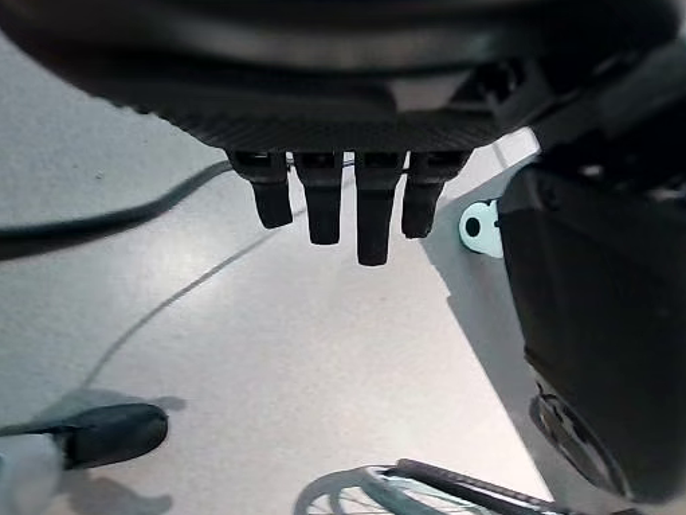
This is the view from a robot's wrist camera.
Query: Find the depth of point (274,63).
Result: 2.1 in.
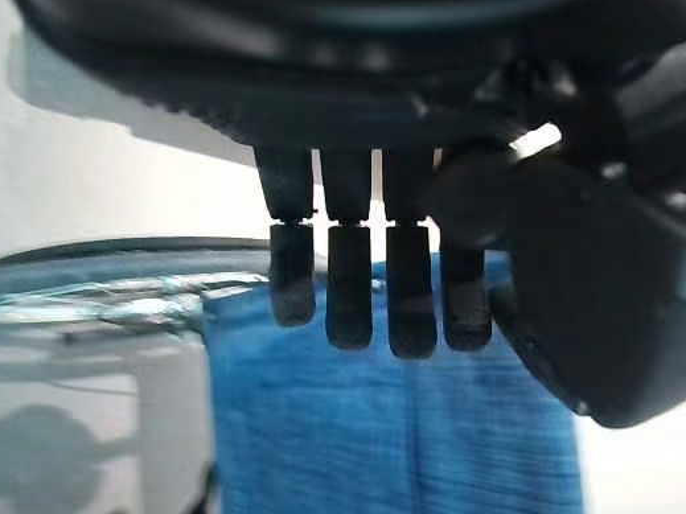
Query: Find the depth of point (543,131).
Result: 2.4 in.
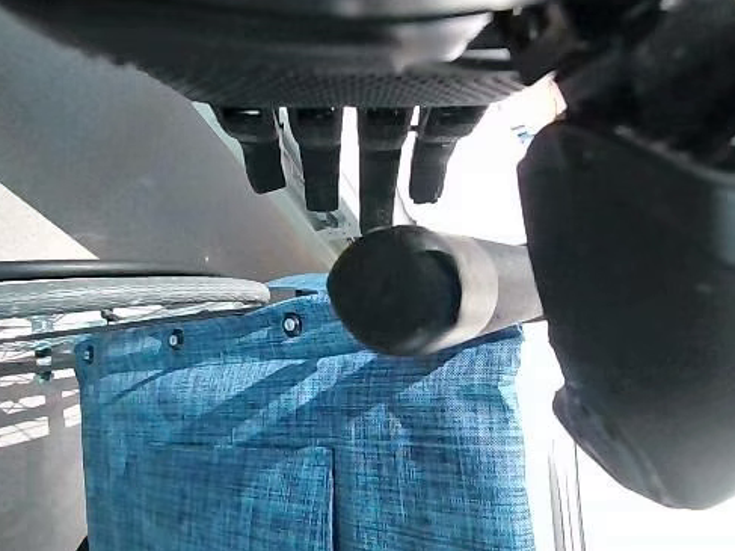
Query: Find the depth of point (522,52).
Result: 2.2 in.
